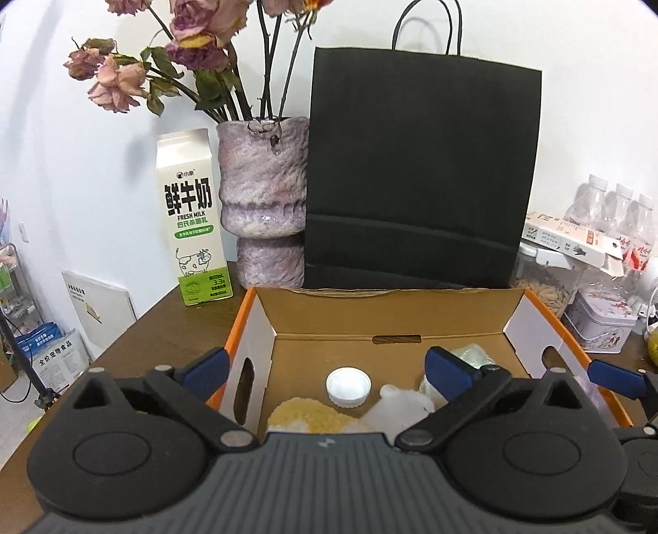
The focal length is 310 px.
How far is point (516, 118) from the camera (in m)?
0.24
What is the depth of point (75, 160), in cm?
56.5
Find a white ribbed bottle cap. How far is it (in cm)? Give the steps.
Pixel: (348, 386)
Endpoints: (325, 381), (369, 393)
Span in pixels = √((369 − 325)² + (393 − 381)²) = 46 px
True span ≈ 4.2 cm
Depth = focal length × true span ÷ span in pixels = 310 × 4.2 ÷ 46 = 28.3 cm
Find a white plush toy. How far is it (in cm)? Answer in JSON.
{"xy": [405, 406], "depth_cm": 21.0}
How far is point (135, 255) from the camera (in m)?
0.64
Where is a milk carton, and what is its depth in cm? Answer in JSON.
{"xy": [191, 223], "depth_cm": 35.7}
